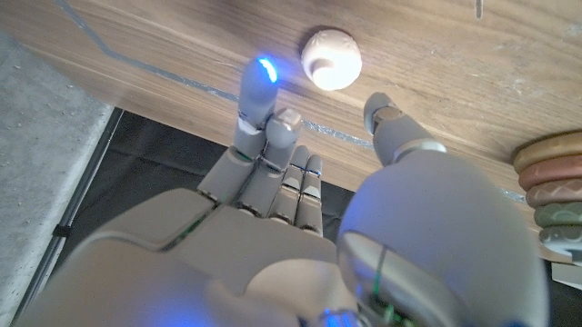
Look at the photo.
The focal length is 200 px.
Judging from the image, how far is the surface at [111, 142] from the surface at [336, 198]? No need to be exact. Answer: Approx. 63 cm
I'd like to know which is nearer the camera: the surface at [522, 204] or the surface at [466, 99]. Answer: The surface at [466, 99]
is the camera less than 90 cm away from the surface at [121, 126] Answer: Yes
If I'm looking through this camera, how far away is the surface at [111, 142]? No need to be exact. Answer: Approx. 54 cm
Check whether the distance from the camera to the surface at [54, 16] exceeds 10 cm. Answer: Yes
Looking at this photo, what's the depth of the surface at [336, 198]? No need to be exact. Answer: Approx. 55 cm
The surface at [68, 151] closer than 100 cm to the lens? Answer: Yes
